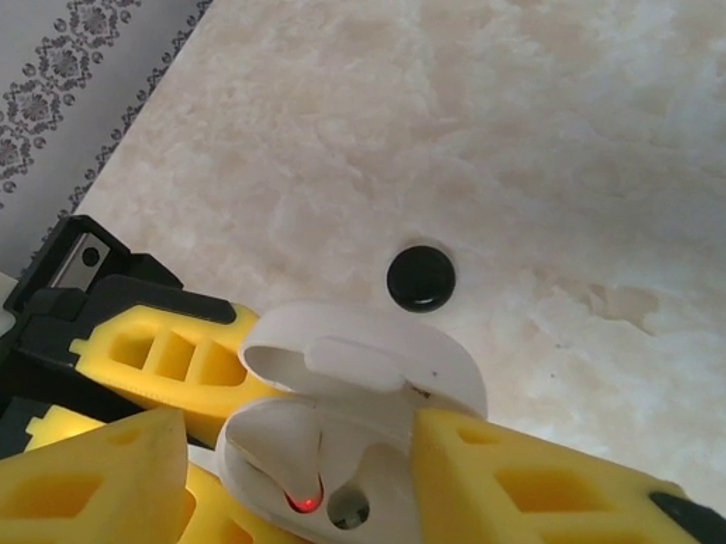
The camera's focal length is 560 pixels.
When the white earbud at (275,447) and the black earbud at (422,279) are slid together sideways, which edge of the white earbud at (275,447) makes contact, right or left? right
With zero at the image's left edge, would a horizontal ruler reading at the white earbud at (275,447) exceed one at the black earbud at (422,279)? no
